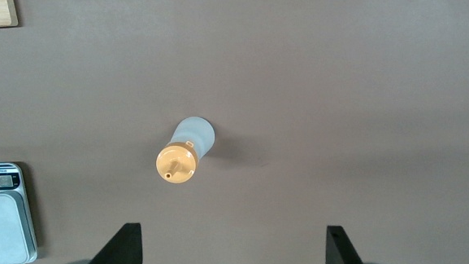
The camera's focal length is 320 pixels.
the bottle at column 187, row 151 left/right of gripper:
left
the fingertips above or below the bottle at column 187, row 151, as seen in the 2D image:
below
